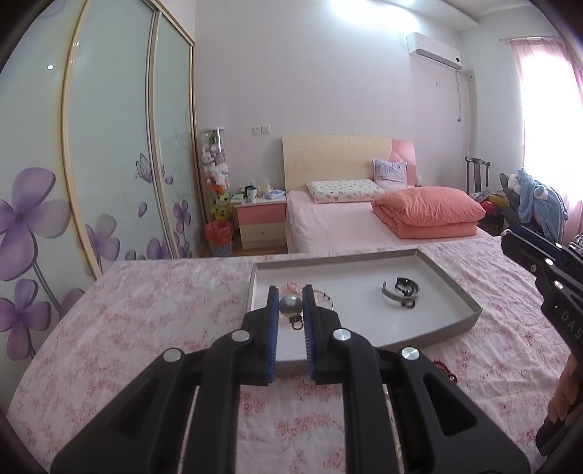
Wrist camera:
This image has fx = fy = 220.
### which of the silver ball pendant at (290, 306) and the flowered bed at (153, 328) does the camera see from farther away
I think the flowered bed.

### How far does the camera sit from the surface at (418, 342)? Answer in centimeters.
About 21.6 cm.

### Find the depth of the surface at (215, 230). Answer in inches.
76.4 in or so.

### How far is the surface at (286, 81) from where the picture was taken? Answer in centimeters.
Depth: 185.2 cm.

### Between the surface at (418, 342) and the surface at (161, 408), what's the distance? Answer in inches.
Close to 10.7 in.

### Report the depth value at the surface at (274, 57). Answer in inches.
68.2 in or so.

